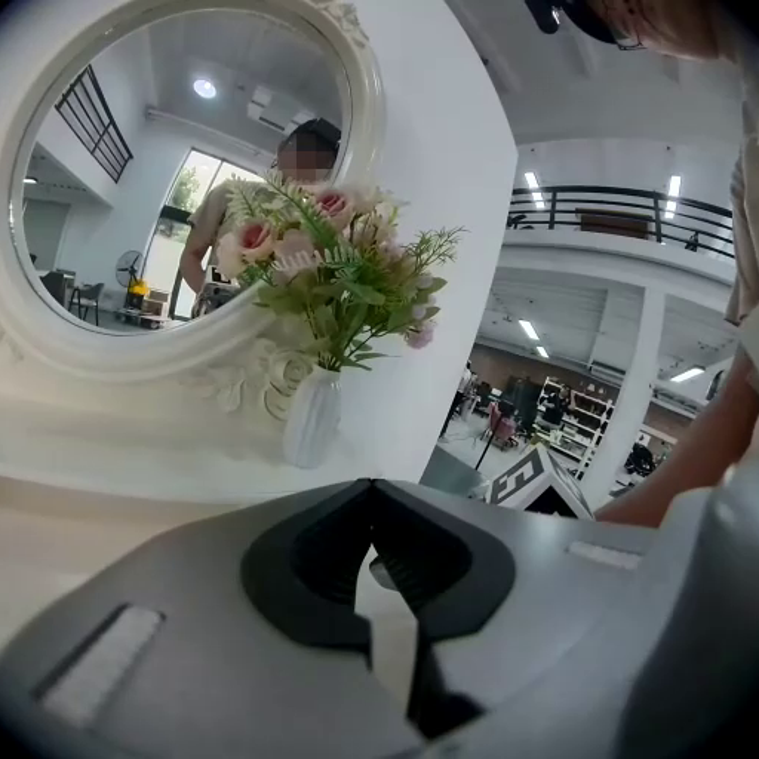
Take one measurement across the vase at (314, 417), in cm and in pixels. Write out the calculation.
True span: about 5.9 cm
Edge pixels: (287, 412), (338, 423)
Span in pixels = sqrt((338 - 287)^2 + (423 - 412)^2) = 52 px
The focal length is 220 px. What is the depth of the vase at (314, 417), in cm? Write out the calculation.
Depth = focal length * true span / span in pixels = 220 * 5.9 / 52 = 25.0 cm
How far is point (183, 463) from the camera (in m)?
0.192
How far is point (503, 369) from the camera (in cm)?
454.5
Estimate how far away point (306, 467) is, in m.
0.253
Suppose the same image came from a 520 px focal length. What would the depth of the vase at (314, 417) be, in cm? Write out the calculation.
Depth = focal length * true span / span in pixels = 520 * 5.9 / 52 = 59.0 cm
